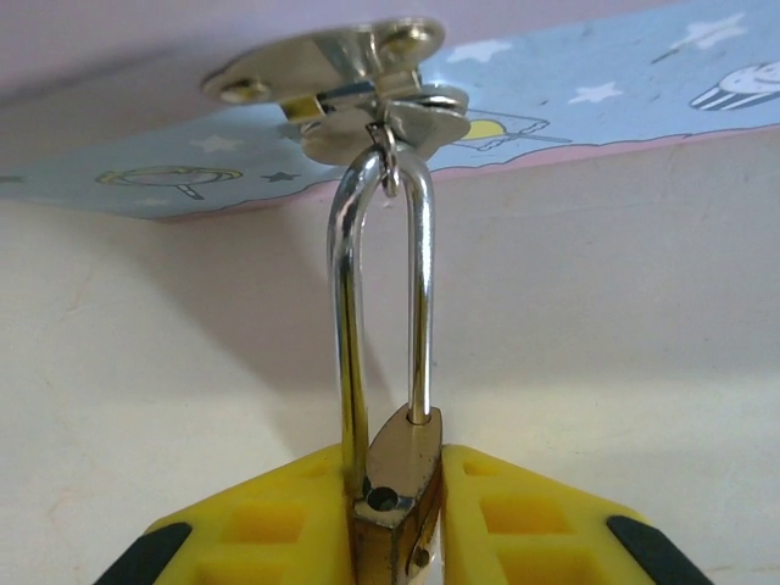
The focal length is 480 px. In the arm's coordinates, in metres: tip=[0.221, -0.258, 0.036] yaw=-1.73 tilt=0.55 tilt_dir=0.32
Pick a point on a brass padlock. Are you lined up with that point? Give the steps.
Brass padlock: at (400, 482)
Where the gripper would land: (399, 467)
Gap right in the image ≈ 0.004 m
Gap up in the image ≈ 0.003 m
Image right, in the arm's axes = (cos(yaw), sin(yaw)) = (cos(-1.73), sin(-1.73)) = (-0.159, -0.987)
Image up, in the arm's axes = (-sin(yaw), cos(yaw)) = (0.987, -0.159)
Move = gap right × image right + gap up × image up = 0.004 × (-0.159, -0.987) + 0.003 × (0.987, -0.159) = (0.002, -0.004) m
Goal = tip + move = (0.221, -0.258) + (0.002, -0.004) = (0.223, -0.262) m
Length of the move = √(0.002² + (-0.004)²) = 0.004 m
Lined up (within 0.02 m)? 0.004 < 0.02, so yes
